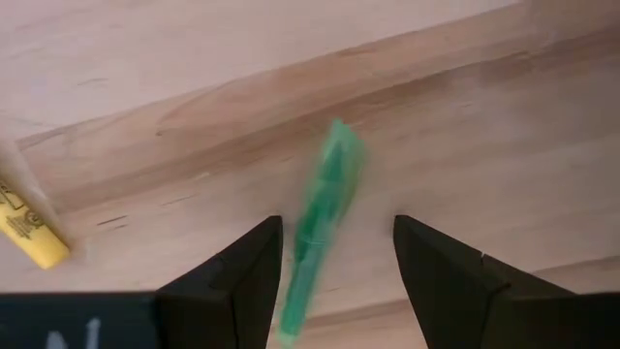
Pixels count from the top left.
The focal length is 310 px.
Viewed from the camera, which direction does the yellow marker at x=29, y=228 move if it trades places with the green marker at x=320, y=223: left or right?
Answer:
right
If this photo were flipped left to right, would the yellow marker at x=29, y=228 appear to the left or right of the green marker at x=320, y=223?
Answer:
right
